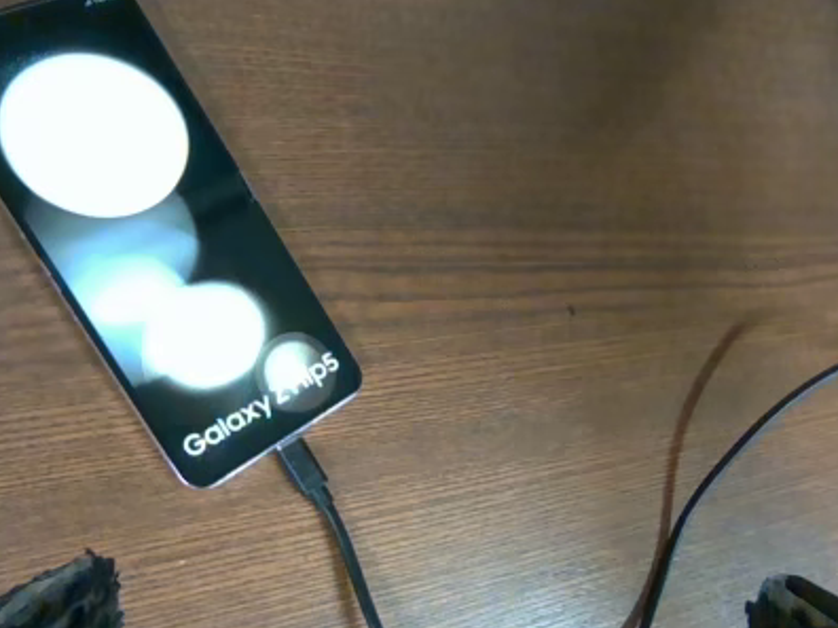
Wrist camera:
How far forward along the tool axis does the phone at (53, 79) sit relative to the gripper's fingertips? 16.7 cm
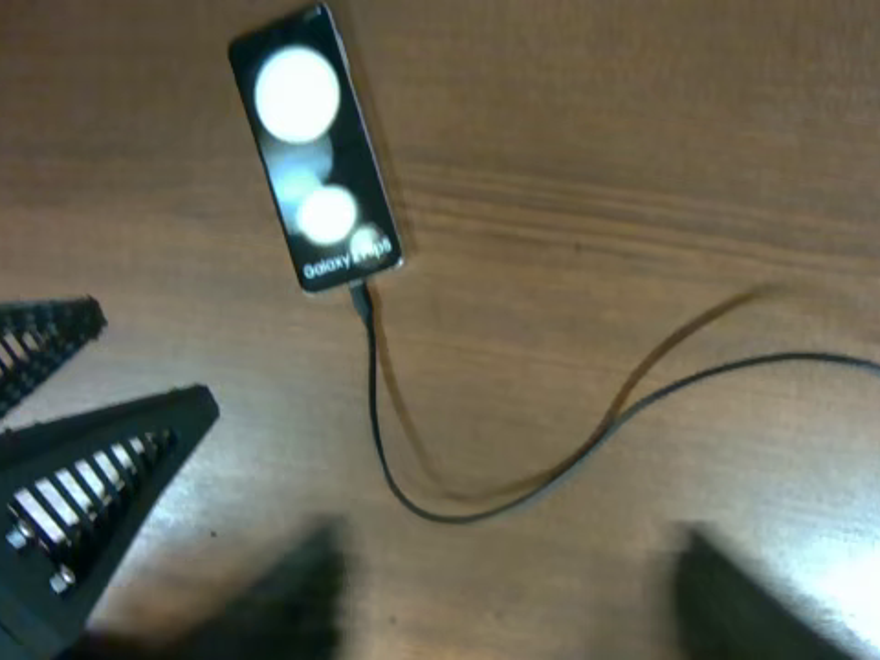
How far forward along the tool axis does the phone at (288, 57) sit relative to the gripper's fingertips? 32.1 cm
